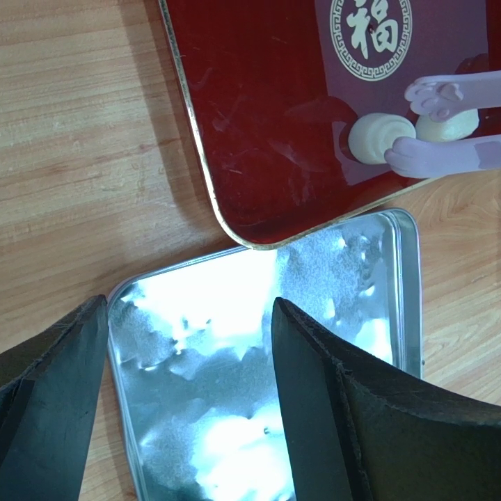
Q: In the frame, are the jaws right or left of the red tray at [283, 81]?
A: left
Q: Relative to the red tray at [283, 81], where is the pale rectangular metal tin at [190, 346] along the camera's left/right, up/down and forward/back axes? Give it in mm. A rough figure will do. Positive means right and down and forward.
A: -44, 128, 6
